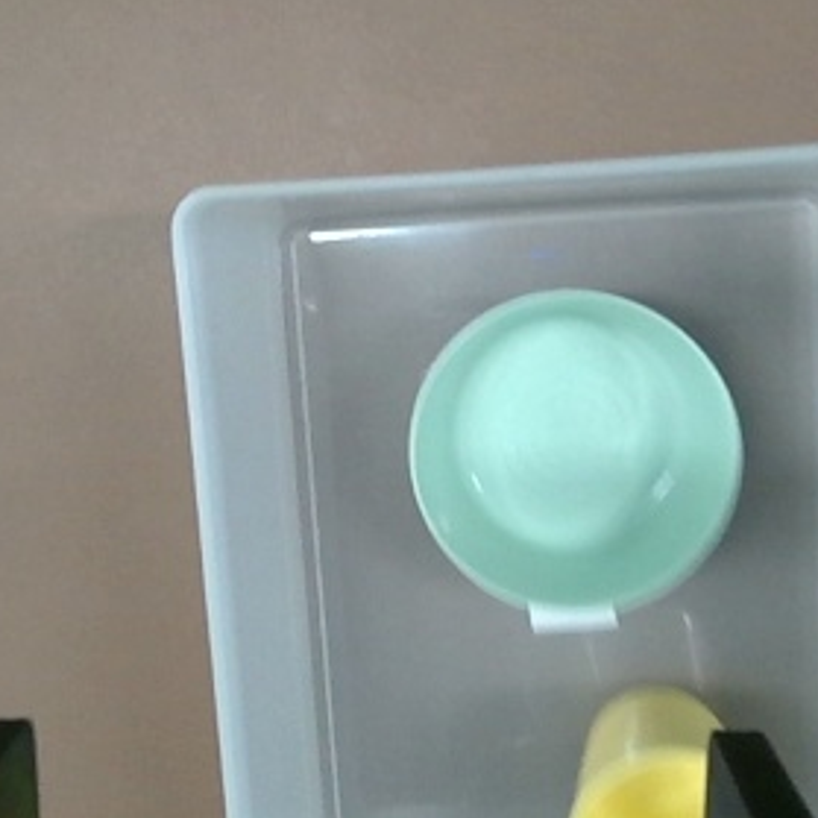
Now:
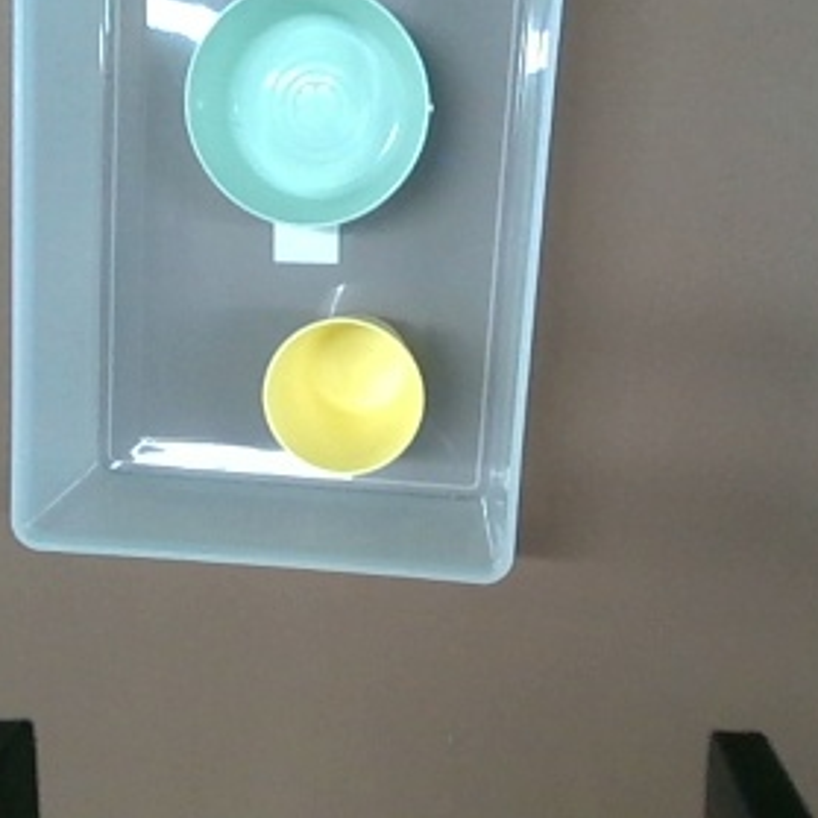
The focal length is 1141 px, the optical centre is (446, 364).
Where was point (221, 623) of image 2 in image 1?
out of view
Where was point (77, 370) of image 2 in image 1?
[300, 808]
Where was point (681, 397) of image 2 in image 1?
out of view
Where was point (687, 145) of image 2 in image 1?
out of view
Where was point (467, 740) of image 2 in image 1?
out of view
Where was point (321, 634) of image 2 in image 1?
out of view
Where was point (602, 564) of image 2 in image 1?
out of view
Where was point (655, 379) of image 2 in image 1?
out of view
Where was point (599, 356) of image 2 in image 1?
out of view
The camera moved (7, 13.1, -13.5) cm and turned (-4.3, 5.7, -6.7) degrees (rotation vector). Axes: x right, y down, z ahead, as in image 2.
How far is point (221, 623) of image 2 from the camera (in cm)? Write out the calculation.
Match in image 1: out of view, so can't triangulate
Estimated depth ≈ 65.1 cm
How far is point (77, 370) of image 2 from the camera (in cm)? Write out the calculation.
Match in image 1: (300, 808)
Lens distortion: small
Corrected for the turn = (300, 808) rotated by (4.3, -5.7, 6.7) degrees = (142, 694)
Shift in y = 694 - 370 = 324 px
Pixels from centre = 694 - 364 = 330 px
Depth = (focal length * move down - pixels from centre * move ahead) / shift = (1141 * 13.1 - 330 * (-13.5)) / 324 = (14947.1 - (-4455)) / 324 = 19402.1 / 324 = 59.9 cm
